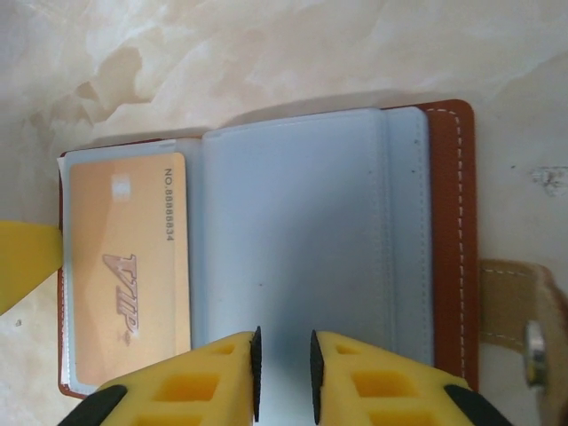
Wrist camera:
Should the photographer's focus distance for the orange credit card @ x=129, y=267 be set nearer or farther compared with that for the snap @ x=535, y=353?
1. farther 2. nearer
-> 1.
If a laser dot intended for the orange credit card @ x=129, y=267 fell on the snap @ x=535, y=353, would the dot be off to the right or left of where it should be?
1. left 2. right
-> 2.
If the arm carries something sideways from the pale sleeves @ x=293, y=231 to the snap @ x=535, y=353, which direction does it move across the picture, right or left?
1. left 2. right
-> 2.
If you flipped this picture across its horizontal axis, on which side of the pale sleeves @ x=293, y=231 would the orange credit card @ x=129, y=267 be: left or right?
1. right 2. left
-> 2.
